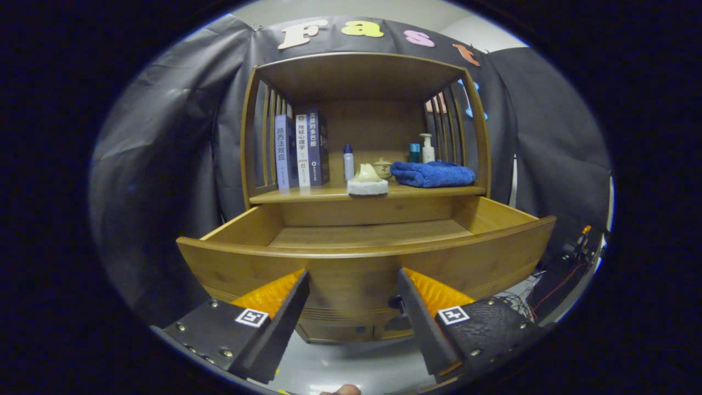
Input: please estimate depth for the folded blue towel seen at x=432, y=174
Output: Close to 14.2 inches.
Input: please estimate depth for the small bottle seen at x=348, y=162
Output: Close to 22.7 inches.
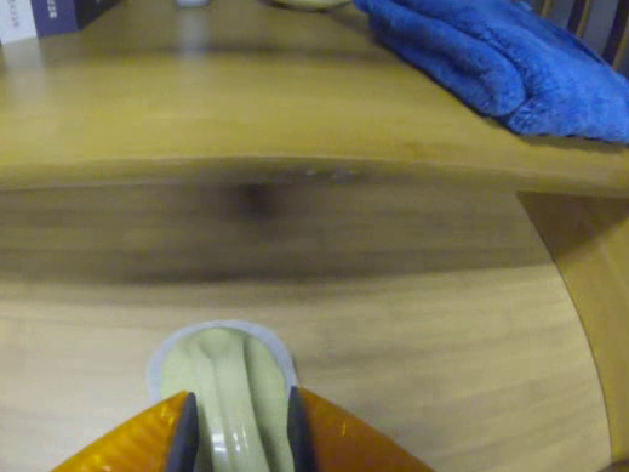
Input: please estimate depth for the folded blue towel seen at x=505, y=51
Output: Close to 6.2 inches.
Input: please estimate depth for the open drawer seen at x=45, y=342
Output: Close to 7.2 inches.
